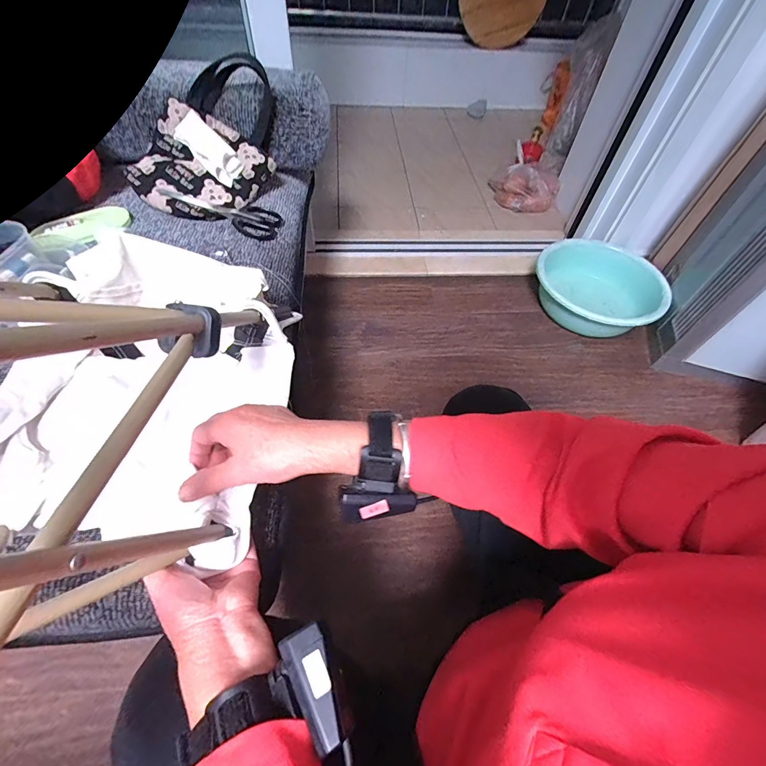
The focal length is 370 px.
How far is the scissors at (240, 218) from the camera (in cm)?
64.2
